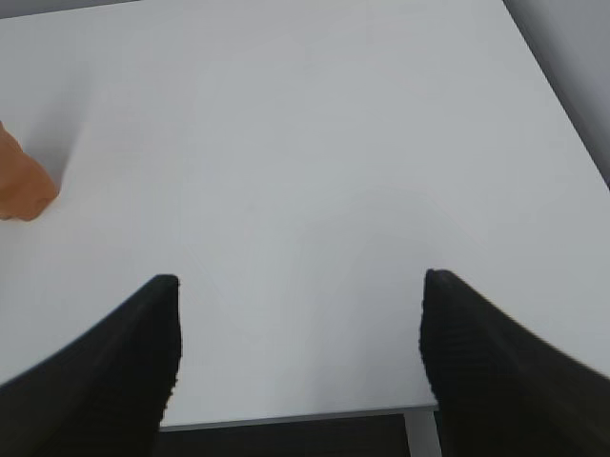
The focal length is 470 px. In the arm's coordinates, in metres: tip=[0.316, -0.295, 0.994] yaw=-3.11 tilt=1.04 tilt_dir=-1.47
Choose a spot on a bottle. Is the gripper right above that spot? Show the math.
Bottle: pixel (19, 185)
Spot straight below the gripper: (336, 449)
Gap right in the picture: about -0.281 m
Gap up in the picture: about 0.225 m
Picture right, in the arm's axes = (cos(yaw), sin(yaw)) = (cos(-3.11), sin(-3.11)) = (-1.000, -0.032)
Picture up, in the arm's axes = (-sin(yaw), cos(yaw)) = (0.032, -1.000)
Move = gap right * picture right + gap up * picture up = -0.281 * (-1.000, -0.032) + 0.225 * (0.032, -1.000) = (0.288, -0.216) m
Target = tip + move = (0.316, -0.295) + (0.288, -0.216) = (0.604, -0.511) m
Distance to move = sqrt(0.288^2 + (-0.216)^2) = 0.360 m
Lined up (within 0.02 m)? 0.360 >= 0.02, so no
